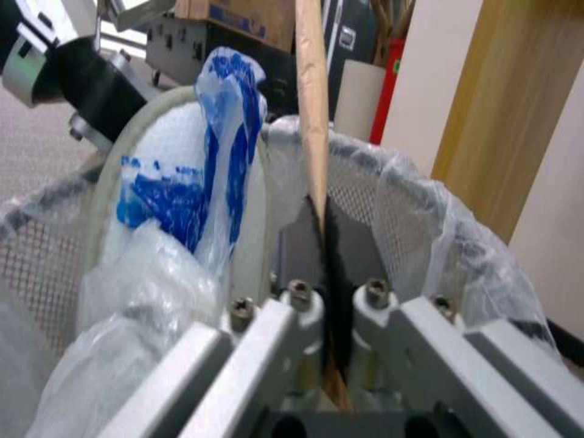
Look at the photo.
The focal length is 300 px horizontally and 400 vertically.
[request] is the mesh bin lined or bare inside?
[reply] Lined with a clear plastic bag
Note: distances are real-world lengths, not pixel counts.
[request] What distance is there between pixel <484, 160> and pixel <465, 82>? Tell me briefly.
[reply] distance from pixel <484, 160> to pixel <465, 82> is roughly 9.8 cm
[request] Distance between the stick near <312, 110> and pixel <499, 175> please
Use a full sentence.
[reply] Going straight from the stick near <312, 110> to pixel <499, 175> covers 46.1 cm.
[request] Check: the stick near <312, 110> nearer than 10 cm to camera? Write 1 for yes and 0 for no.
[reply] 0
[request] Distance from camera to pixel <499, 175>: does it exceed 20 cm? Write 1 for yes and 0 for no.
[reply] 1
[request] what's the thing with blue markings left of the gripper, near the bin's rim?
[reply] It's a crumpled clear plastic bag or wrapper with blue printing on it.
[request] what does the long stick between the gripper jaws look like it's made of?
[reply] Wood, by the look of it
